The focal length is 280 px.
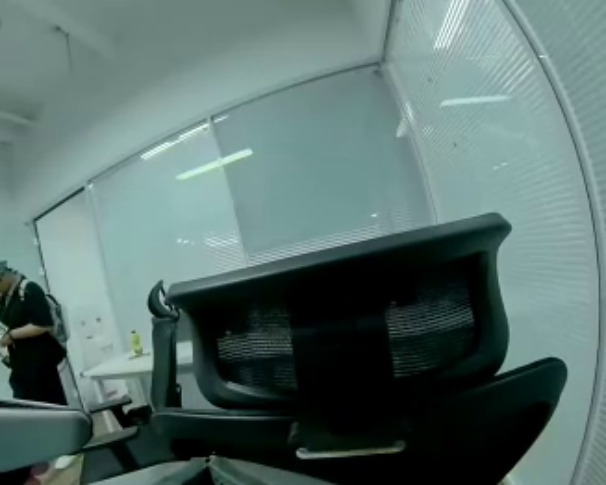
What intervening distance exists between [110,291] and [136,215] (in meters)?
0.72

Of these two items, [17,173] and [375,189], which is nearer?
[375,189]

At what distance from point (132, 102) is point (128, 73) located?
0.36 m

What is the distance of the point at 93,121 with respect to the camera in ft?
7.23

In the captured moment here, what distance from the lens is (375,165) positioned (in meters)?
1.98

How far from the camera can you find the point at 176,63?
7.112 feet

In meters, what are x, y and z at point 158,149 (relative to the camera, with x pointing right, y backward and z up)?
(-1.109, -2.103, 0.820)

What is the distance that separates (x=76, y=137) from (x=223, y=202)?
1.78 metres

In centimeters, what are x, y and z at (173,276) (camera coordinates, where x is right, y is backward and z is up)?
(-98.0, -198.5, -23.6)

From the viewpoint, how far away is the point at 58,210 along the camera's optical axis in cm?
219.2

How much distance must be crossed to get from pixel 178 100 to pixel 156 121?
249 mm

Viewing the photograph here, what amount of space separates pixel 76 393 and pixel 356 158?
3.35 meters

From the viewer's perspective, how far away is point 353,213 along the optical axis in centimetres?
194.9

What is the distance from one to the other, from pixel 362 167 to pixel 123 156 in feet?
6.24

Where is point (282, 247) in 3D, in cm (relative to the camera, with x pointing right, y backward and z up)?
(-13.5, -195.8, -2.9)

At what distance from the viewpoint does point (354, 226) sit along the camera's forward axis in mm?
1939

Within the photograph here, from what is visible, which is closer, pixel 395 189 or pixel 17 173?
pixel 395 189

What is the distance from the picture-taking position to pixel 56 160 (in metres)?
2.21

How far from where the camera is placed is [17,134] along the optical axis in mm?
2316

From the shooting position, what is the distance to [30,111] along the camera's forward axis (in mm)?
2302
